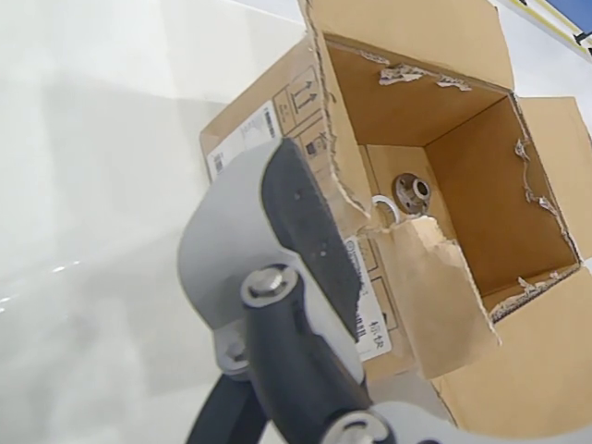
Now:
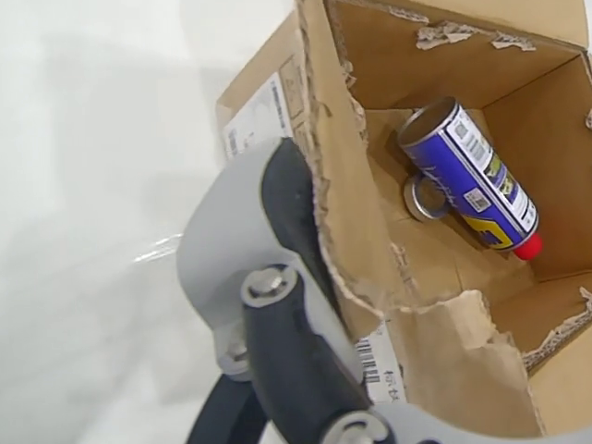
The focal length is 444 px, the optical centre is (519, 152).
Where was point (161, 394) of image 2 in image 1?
[131, 377]
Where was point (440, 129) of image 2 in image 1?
moved
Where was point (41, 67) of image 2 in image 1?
[46, 85]
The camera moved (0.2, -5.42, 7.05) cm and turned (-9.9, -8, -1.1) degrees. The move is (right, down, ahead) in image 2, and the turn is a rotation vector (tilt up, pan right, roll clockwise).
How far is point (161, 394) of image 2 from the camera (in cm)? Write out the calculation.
In image 1: (131, 377)
Lens distortion: too large to triangulate
Depth ≈ 24.5 cm
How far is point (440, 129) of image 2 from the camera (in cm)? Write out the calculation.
In image 1: it moved, so can't triangulate
Depth ≈ 37.9 cm
